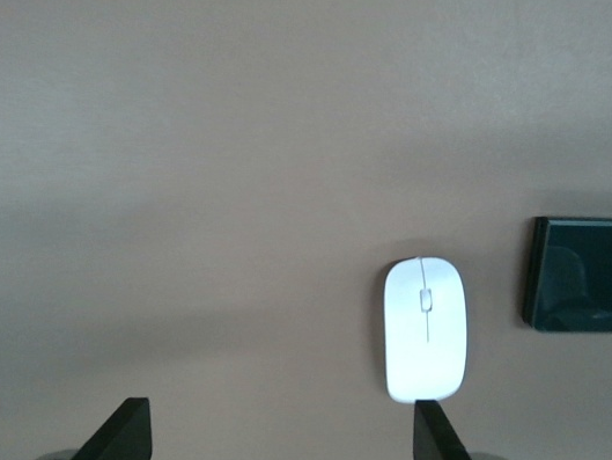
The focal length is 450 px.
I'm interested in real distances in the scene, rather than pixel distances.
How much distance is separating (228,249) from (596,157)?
0.264m

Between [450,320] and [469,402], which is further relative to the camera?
[469,402]

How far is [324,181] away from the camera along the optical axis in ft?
1.013

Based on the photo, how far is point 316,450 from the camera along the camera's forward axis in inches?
13.80

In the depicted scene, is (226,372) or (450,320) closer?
(450,320)

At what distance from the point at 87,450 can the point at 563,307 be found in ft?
1.046

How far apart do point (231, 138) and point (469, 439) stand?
298 mm

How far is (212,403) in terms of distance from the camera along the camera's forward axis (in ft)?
1.115

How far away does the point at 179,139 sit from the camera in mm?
301

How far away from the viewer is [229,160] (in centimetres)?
30.5

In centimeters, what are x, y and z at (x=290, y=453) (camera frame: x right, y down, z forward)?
(-1.2, 18.0, 35.0)

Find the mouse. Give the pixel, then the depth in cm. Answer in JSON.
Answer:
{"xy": [426, 328], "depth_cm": 30.6}

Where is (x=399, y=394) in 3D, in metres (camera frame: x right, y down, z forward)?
(0.070, 0.122, 0.325)

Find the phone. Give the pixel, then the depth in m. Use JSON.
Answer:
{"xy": [582, 272], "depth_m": 0.314}

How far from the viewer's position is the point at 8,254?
314mm

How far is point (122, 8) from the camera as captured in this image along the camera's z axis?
0.285 metres

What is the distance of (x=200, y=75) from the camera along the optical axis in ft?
0.964

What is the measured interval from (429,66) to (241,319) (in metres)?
0.216

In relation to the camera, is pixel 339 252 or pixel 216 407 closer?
pixel 339 252
